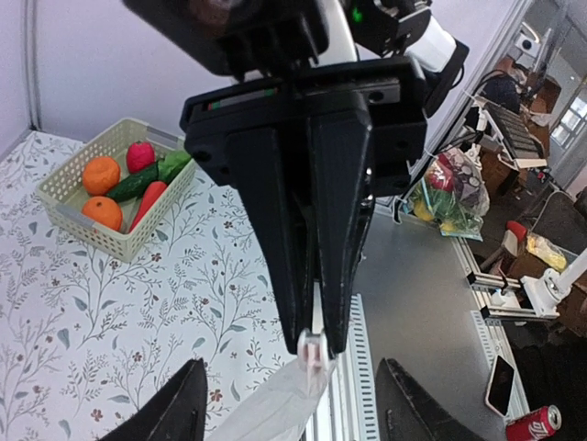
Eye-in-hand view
1. Ranking point (495, 213) and point (176, 408) by distance from the camera, which comes out farther?
Point (495, 213)
2. Which is closer to where the photo was taken from, point (320, 35) or point (171, 225)?
Point (320, 35)
3. Find the depth of point (487, 384). Roughly is fine.
~52 cm
4. camera to point (323, 145) distance pls
Roughly is fine.
~10 cm
5. Point (313, 46): less than 4 cm from camera?
No
6. how far apart point (495, 213) and point (313, 46)
Roughly is fine.
~371 cm
7. Point (320, 35) and point (176, 408): distance? Roughly is fine.
~10 cm
